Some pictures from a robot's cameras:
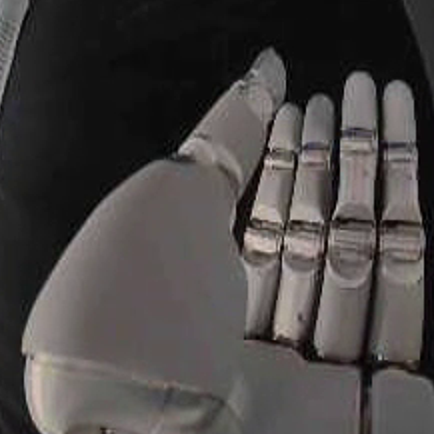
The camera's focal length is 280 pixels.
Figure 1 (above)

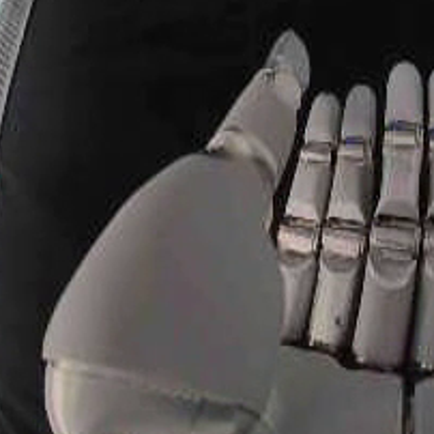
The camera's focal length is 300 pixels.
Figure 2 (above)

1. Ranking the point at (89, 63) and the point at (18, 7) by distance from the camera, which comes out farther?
point at (18, 7)
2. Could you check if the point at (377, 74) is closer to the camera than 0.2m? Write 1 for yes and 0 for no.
0
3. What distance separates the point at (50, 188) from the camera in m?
0.879
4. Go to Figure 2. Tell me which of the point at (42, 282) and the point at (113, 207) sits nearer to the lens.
point at (113, 207)
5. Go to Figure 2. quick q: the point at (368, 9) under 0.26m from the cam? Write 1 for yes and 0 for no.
0
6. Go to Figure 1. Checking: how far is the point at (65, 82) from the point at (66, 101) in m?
0.083
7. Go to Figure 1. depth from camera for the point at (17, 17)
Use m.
1.165
